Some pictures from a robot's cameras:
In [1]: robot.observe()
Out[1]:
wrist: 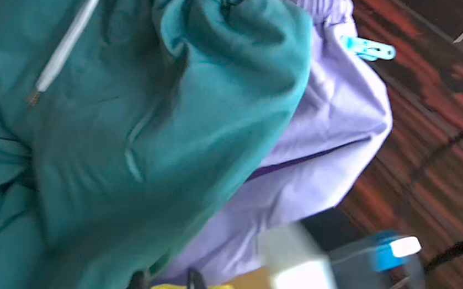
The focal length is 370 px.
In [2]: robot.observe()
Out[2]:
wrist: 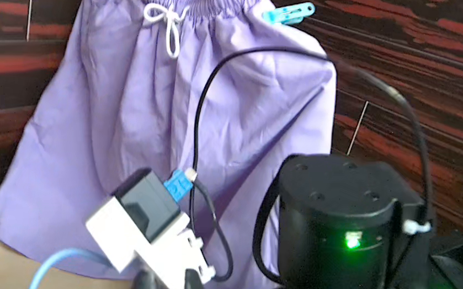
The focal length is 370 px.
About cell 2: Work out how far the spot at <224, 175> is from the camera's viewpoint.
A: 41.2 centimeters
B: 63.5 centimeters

A

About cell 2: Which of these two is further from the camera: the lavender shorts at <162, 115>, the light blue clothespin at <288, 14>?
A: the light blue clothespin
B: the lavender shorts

B

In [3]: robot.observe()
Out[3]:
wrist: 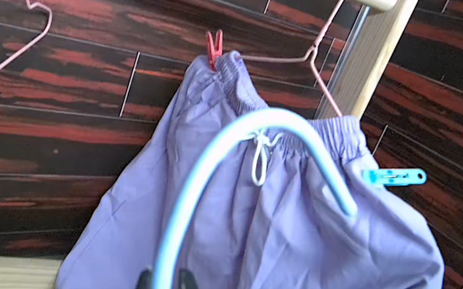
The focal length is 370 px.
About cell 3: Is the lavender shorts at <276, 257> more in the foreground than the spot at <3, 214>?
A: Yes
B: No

A

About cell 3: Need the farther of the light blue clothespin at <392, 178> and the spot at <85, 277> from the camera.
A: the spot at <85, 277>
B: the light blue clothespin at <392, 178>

A

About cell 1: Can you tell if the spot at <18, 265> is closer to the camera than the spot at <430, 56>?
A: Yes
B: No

A

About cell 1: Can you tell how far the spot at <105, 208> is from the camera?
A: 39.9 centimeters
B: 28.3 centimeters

B

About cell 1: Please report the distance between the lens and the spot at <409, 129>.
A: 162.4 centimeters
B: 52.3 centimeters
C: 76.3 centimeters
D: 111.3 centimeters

C

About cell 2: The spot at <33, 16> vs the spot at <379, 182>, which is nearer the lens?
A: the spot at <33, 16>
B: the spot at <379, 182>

B

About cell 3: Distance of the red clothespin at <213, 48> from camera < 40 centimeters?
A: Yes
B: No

B

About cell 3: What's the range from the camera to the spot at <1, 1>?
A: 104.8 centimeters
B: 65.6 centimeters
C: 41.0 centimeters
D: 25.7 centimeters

C

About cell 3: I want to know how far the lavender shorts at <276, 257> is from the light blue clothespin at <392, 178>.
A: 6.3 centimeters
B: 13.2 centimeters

B

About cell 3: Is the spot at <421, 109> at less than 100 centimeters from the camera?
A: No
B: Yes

B

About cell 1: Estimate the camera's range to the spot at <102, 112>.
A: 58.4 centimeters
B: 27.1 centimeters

B

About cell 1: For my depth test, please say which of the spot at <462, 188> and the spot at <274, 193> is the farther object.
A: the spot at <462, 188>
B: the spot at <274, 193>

A

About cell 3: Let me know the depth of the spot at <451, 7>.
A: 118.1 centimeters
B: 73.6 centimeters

B

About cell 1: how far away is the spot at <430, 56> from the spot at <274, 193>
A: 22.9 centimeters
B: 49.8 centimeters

B

